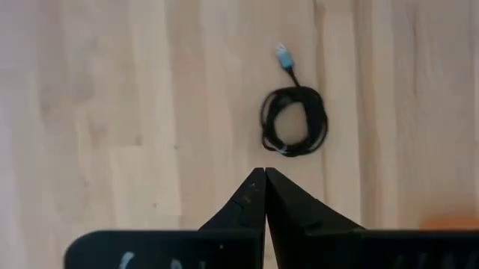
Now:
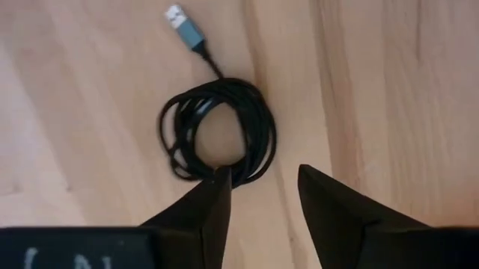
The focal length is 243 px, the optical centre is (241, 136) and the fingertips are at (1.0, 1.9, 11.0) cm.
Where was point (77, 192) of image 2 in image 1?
[182, 150]
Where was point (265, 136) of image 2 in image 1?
[319, 125]
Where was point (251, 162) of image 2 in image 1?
[311, 140]
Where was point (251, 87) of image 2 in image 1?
[316, 93]
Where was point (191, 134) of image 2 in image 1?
[275, 120]
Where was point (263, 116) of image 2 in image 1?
[320, 112]
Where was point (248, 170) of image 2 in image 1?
[308, 144]
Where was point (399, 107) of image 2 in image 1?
[403, 119]
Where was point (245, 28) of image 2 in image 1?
[317, 61]
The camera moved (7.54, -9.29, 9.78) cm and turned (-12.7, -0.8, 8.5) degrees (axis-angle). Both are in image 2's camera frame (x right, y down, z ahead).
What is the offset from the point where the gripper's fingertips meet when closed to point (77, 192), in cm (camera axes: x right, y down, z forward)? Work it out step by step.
Same point in image 1: (182, 150)
Lens distortion: small
With the camera's turn undone = (182, 150) rotated by (12.7, 0.8, -8.5) degrees = (184, 104)
Disparity in x = 184 - 77 = 107 px
Pixels from centre = 184 - 241 = -57 px
Depth = (focal length * move right - pixels from centre * move ahead) / disparity = (243 * 7.54 - (-57) * 9.78) / 107 = (1832.22 - (-557.46)) / 107 = 2389.68 / 107 = 22.3 cm
Right of the camera: about -15.2 cm
Down from the camera: about 5.2 cm
Offset = (right, down, depth) - fingertips = (-15.2, 5.2, 22.3) - (1.0, 1.9, 11.0) = (-16.2, 3.3, 11.3) cm
Is that point where the fingertips would close? no
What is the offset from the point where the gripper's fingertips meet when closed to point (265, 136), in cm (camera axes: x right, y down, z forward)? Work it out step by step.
Same point in image 1: (319, 125)
Lens distortion: small
With the camera's turn undone = (319, 125) rotated by (12.7, 0.8, -8.5) degrees = (319, 57)
Disparity in y = 57 - 136 = -79 px
Pixels from centre = 57 - 136 = -79 px
Depth = (focal length * move down - pixels from centre * move ahead) / disparity = (243 * (-9.29) - (-79) * 9.78) / (-79) = (-2257.47 - (-772.62)) / (-79) = -1484.85 / (-79) = 18.8 cm
Right of the camera = (x - centre x) * depth / focal length = (265 - 241) * 18.8 / 243 = 1.9 cm
Down from the camera = (y - centre y) * depth / focal length = (136 - 136) * 18.8 / 243 = 0.0 cm
Offset = (right, down, depth) - fingertips = (1.9, 0.0, 18.8) - (1.0, 1.9, 11.0) = (0.9, -1.9, 7.8) cm
Is that point where the fingertips would close? no
